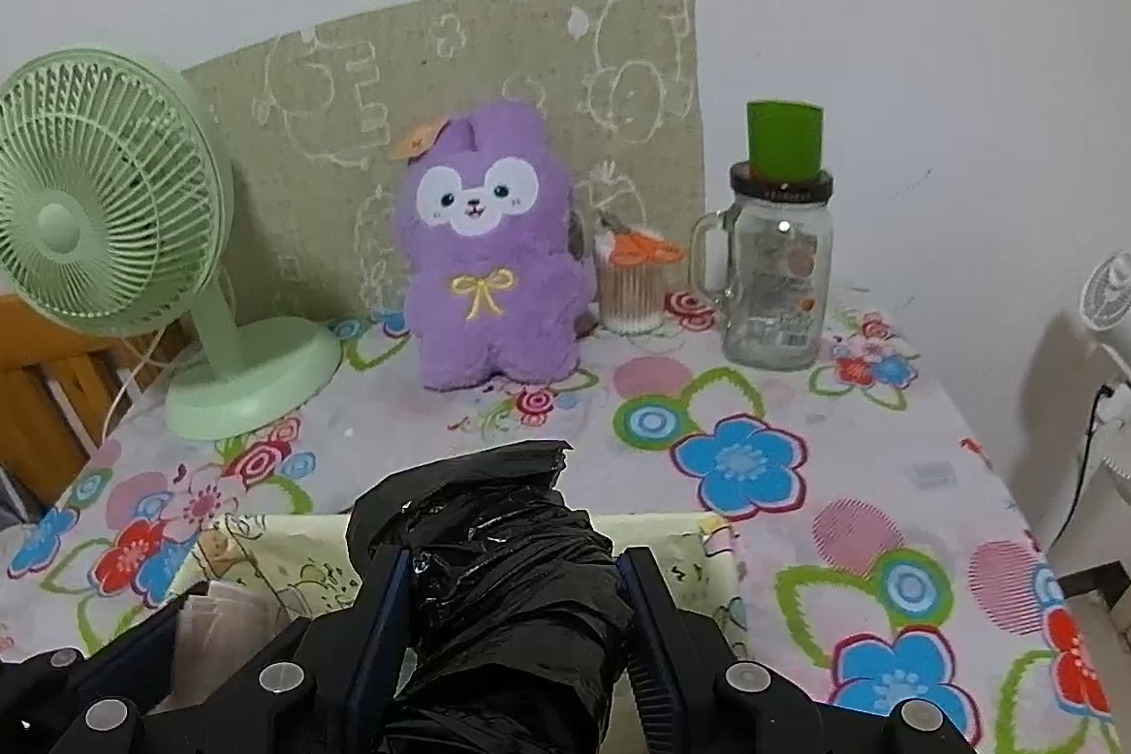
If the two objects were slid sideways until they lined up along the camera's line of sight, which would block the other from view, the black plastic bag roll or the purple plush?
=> The black plastic bag roll.
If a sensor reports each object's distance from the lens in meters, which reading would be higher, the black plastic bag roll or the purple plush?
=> The purple plush.
